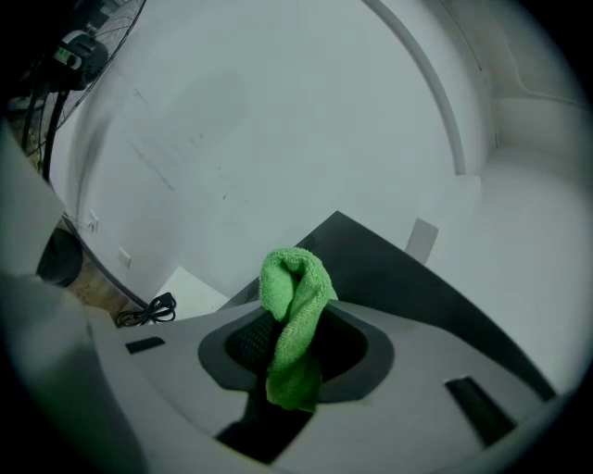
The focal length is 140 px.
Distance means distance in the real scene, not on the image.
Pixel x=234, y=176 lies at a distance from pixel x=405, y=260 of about 19.2 inches.
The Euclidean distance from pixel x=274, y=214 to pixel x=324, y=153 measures 11.0 inches.
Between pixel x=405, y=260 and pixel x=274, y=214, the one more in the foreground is pixel x=405, y=260.
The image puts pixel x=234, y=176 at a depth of 16.6 inches.
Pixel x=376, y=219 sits 23.4 inches from the camera.
